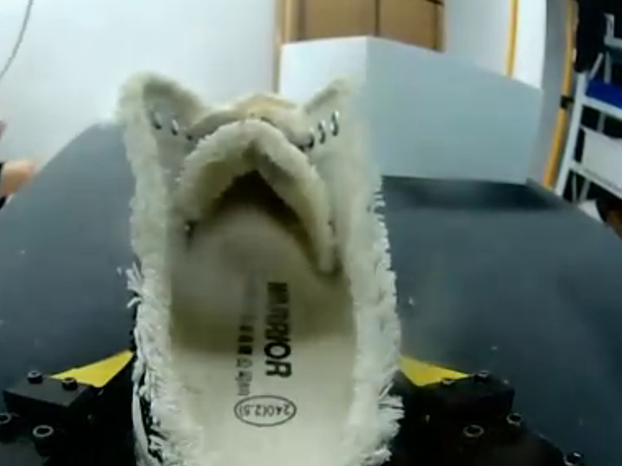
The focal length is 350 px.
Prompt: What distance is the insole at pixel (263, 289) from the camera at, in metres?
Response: 0.120 m.

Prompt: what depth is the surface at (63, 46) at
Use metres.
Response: 1.040 m.

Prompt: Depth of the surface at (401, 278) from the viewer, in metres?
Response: 0.196 m.

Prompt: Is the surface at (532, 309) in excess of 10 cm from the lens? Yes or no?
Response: Yes.

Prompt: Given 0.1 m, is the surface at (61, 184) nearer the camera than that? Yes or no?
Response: No.

